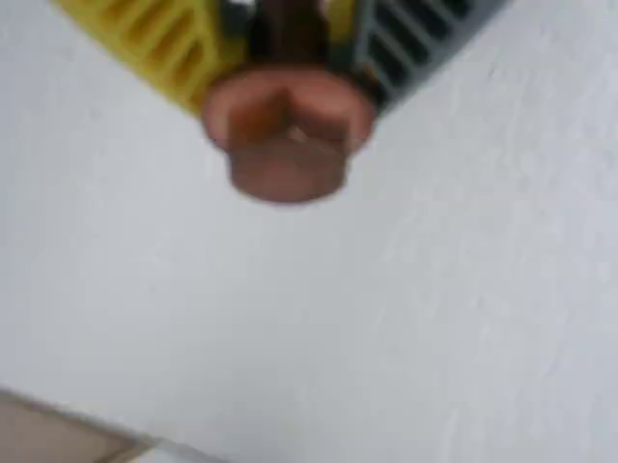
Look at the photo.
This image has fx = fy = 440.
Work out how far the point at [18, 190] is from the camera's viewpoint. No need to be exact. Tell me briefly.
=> The point at [18, 190] is at a depth of 315 millimetres.
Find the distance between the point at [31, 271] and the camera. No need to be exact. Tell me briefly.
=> The point at [31, 271] lies at roughly 306 millimetres from the camera.
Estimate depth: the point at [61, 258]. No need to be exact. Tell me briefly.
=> The estimated depth of the point at [61, 258] from the camera is 311 millimetres.
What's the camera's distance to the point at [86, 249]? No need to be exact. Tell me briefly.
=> Along the camera's viewing axis, the point at [86, 249] is 316 millimetres out.
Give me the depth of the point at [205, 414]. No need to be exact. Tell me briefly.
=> The estimated depth of the point at [205, 414] from the camera is 309 millimetres.
